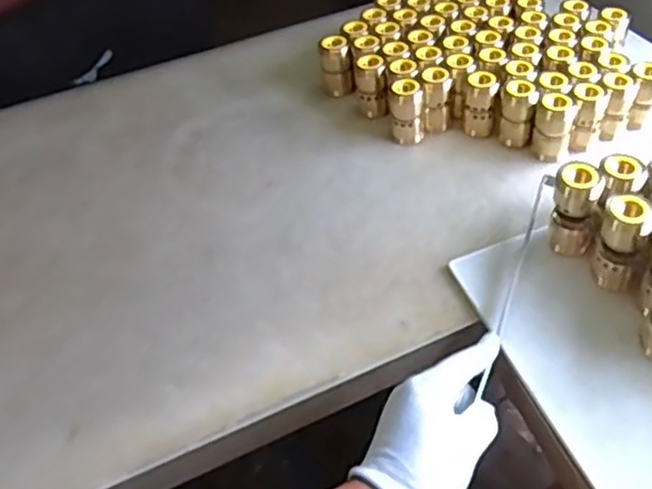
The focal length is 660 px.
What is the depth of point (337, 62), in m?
0.857
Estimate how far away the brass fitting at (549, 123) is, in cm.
75.3
